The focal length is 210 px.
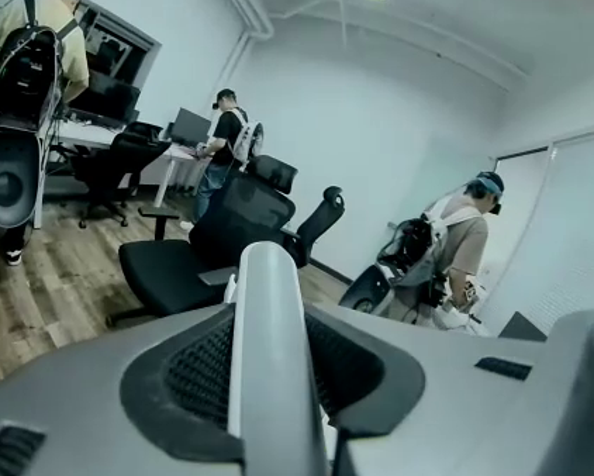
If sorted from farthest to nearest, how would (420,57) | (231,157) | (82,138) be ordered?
(420,57) → (231,157) → (82,138)

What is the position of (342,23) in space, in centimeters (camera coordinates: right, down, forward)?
(61.9, -247.6, 173.2)

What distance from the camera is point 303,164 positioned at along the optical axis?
2.732 metres

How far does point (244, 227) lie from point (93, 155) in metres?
1.539

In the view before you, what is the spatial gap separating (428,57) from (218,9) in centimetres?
285.9

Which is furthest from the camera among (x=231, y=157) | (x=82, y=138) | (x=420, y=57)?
(x=420, y=57)

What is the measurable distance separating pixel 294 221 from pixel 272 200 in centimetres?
170.8

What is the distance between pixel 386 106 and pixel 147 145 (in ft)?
8.984

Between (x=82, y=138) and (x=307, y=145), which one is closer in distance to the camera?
(x=82, y=138)

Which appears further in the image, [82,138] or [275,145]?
[275,145]

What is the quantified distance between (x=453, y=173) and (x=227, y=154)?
2.694 metres

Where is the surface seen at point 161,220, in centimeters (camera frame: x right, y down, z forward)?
(-74.2, -7.7, 103.3)

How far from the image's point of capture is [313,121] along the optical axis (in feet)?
8.458

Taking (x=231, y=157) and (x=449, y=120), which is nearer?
(x=231, y=157)

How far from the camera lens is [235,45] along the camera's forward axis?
2.222m

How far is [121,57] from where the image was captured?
1238 mm

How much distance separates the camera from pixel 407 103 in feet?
7.451

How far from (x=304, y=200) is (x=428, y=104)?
209.9 centimetres

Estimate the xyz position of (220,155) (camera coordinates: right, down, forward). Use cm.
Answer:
(-70.8, -75.3, 178.4)

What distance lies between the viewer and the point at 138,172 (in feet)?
4.808

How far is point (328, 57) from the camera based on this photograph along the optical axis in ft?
7.608

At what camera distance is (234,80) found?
2.589 m

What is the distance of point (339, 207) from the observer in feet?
6.016
